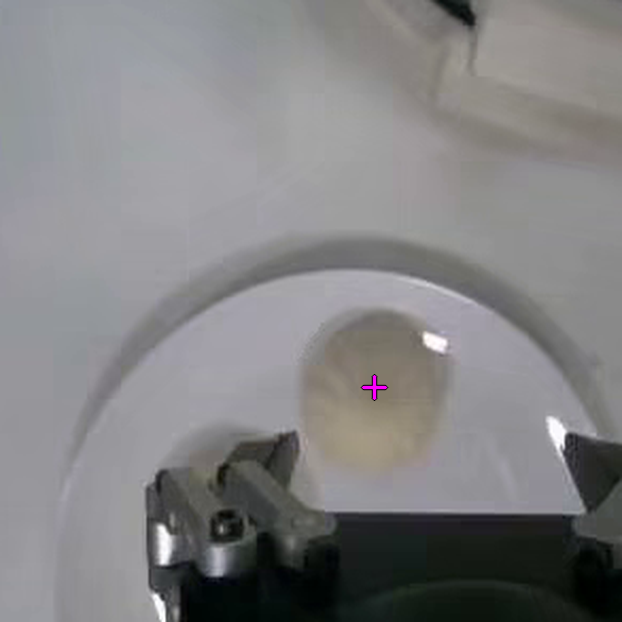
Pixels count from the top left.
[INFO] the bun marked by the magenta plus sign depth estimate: 39.5 centimetres
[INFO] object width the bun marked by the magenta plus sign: 8.3 centimetres
